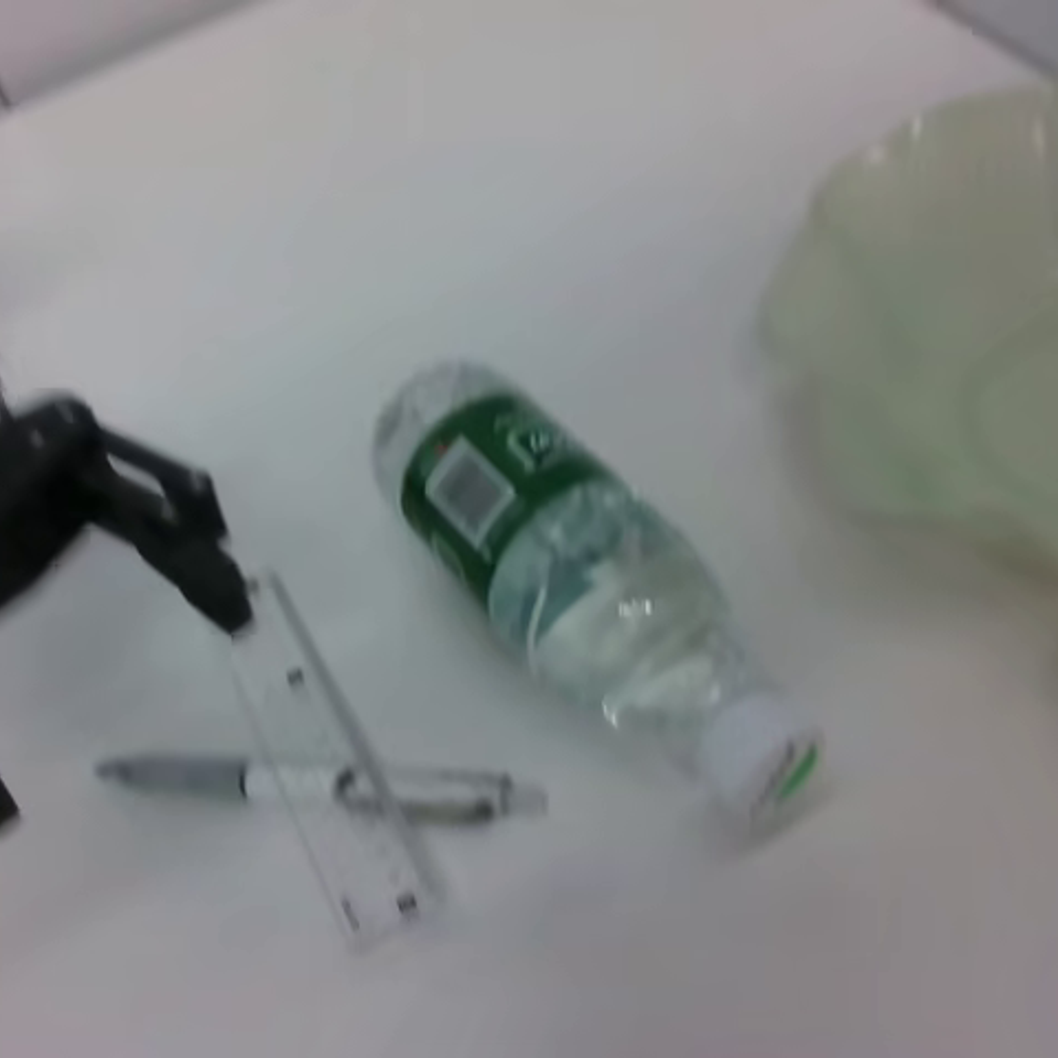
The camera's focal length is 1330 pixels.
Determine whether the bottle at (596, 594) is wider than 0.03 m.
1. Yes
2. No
1. Yes
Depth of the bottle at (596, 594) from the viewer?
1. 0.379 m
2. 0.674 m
1. 0.379 m
